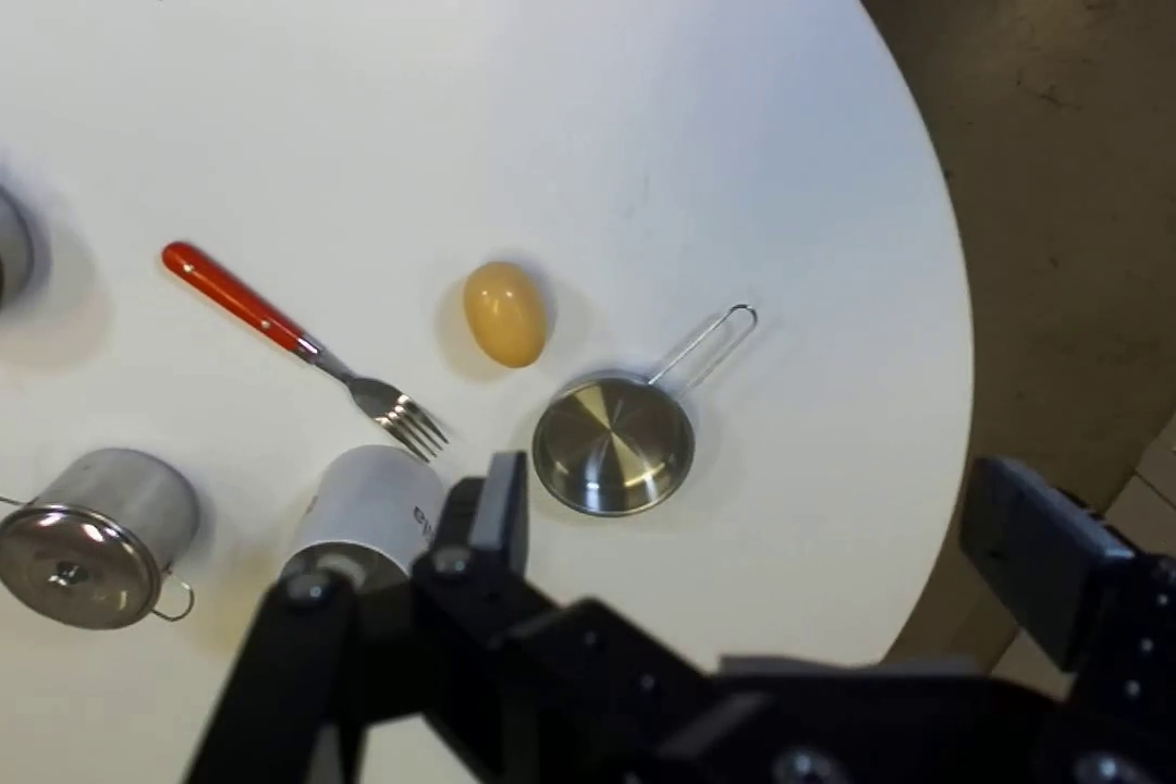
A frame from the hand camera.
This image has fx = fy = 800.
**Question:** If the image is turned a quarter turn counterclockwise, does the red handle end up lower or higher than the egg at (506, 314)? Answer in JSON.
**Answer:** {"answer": "lower"}

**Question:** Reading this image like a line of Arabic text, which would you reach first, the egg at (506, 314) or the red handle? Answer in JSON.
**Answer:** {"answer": "the egg"}

